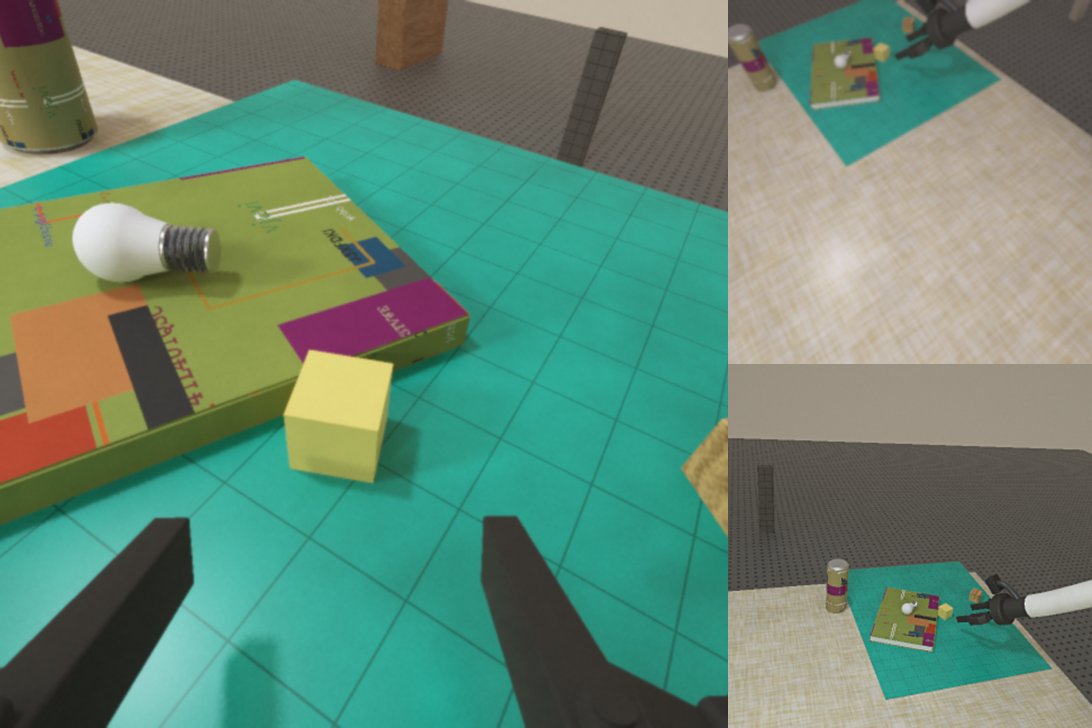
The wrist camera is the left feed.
[request] What's the z-distance of the book located at <141, 355> from the camera? Tell me briefly.
[reply] In camera coordinates, the book located at <141, 355> has a depth of 7.0in.
[request] How far is the block located at <339, 416> from me, looking through this camera? Tell me briefly.
[reply] The block located at <339, 416> appears at a camera distance of 5.8in.
[request] Estimate the true distance between the bulb located at <141, 244> and the can located at <23, 72>. Tell me briefly.
[reply] The estimated distance from the can located at <23, 72> to the bulb located at <141, 244> is 6.7in.
[request] Range to the can located at <23, 72>? Tell me briefly.
[reply] From where the picture was taken, the can located at <23, 72> is about 10.9in away.
[request] Depth estimate for the bulb located at <141, 244>, please. Tell me briefly.
[reply] The camera is separated from the bulb located at <141, 244> by 7.4in.
[request] What depth does the camera see pixel <721, 505> at? Tell me briefly.
[reply] The camera is separated from pixel <721, 505> by 6.1in.
[request] Depth-wise, pixel <251, 255> or pixel <665, 608>: which comes first? Tell me briefly.
[reply] Looking at pixel <251, 255> and pixel <665, 608>, what sits nearer the lens is pixel <665, 608>.
[request] Depth estimate for pixel <556, 238>, please. Tell me briefly.
[reply] The range from the camera to pixel <556, 238> is 10.6in.
